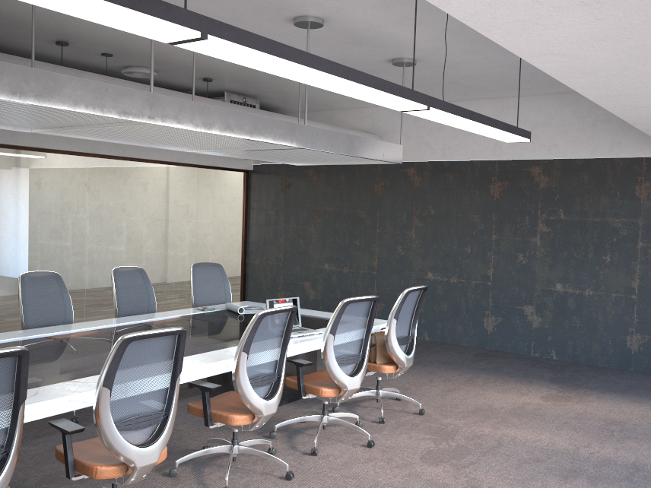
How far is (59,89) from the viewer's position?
375 cm

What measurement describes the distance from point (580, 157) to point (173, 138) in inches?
208

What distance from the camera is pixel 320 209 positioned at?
10.6 m

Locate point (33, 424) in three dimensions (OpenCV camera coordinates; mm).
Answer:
(-2332, 1440, 5360)

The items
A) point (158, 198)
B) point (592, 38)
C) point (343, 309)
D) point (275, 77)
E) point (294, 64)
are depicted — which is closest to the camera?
point (592, 38)

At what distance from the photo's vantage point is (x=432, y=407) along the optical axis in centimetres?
624

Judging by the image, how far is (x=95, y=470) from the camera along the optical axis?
3351 mm

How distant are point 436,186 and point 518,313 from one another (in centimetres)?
208

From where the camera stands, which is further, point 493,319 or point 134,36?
point 493,319

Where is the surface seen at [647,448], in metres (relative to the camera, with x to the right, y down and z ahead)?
(2.53, 1.61, 5.30)

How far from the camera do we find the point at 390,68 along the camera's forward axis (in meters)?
7.35

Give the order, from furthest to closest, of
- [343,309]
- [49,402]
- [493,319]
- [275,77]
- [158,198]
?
1. [158,198]
2. [493,319]
3. [275,77]
4. [343,309]
5. [49,402]

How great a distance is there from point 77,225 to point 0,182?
116cm

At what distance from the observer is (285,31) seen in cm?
597

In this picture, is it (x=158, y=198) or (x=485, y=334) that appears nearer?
(x=485, y=334)

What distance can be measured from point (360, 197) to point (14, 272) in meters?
4.88

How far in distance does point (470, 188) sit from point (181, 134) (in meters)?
5.15

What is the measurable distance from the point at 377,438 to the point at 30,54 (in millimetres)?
5405

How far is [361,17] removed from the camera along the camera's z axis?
546 cm

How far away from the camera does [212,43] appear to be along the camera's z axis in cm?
281

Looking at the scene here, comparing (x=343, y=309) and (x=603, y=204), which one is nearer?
(x=343, y=309)

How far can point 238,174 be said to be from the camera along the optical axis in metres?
11.3

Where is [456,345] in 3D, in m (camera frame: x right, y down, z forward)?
(1.81, 1.40, 9.27)
